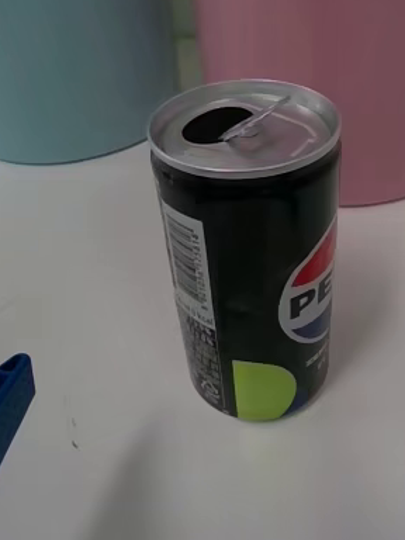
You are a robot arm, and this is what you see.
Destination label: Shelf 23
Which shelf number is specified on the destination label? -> Shelf 23
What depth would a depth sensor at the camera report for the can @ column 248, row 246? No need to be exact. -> approx. 0.14 m
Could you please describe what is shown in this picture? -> An opened black Pepsi can stands on a white surface in front of a light blue container and a pink container, with part of a blue object visible at the left edge.
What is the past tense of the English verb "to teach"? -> Taught
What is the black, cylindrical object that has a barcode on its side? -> A soft drink can
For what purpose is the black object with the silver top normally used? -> Holding a beverage
